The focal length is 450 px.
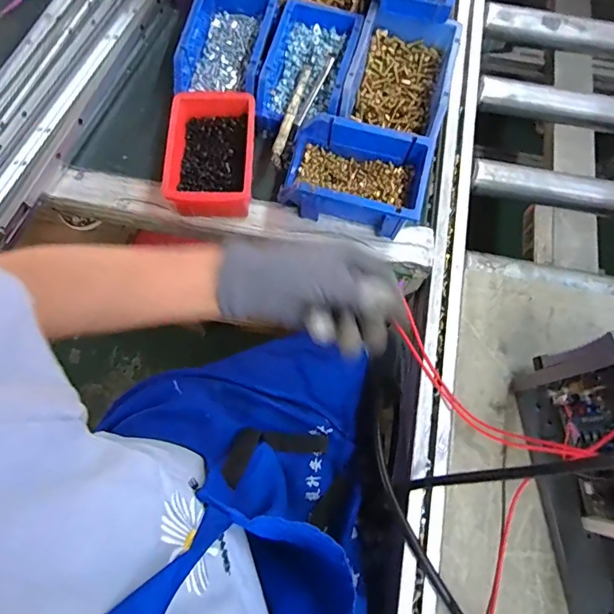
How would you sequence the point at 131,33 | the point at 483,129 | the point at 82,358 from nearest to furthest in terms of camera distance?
the point at 131,33
the point at 82,358
the point at 483,129

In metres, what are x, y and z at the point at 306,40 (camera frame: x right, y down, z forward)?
(-0.001, -0.349, 0.594)

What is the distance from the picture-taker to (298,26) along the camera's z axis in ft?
1.94

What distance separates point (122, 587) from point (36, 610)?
0.108ft

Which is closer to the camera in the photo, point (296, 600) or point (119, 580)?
point (119, 580)

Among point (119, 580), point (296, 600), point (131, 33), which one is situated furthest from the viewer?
point (131, 33)

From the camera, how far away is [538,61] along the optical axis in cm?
104.7

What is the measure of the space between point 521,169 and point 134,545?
0.66 meters

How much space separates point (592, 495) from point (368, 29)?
0.60 meters

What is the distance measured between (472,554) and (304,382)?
28.8 centimetres

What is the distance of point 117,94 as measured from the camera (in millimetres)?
599

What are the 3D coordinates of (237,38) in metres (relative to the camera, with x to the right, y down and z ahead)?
(-0.093, -0.359, 0.607)

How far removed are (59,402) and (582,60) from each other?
3.908 ft

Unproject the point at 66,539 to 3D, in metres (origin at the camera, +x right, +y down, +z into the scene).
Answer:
(-0.093, 0.090, 0.176)

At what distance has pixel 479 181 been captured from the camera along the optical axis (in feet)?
2.13

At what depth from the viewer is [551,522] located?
487 mm

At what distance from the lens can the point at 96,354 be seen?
1.28m

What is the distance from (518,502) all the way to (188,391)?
0.40 m

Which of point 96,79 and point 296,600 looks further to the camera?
point 96,79

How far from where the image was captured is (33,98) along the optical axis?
563 millimetres

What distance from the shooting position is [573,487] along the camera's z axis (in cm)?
49.5

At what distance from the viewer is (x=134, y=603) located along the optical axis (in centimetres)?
18.3

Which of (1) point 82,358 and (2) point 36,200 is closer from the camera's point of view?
(2) point 36,200
